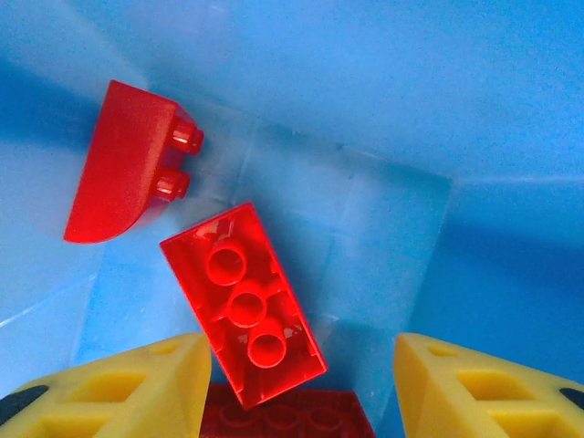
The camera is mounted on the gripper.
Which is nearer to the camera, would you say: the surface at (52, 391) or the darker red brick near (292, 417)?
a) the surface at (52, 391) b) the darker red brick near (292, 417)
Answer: a)
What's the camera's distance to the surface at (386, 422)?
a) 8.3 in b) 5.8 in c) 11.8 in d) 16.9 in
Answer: b)
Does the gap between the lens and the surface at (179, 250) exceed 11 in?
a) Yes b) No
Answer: b)
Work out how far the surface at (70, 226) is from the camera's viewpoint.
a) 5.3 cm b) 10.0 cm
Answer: b)
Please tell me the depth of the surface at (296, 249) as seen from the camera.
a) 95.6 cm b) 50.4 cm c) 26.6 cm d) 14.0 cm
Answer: d)
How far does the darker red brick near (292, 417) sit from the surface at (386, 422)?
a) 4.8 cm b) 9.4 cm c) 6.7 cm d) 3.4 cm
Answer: a)
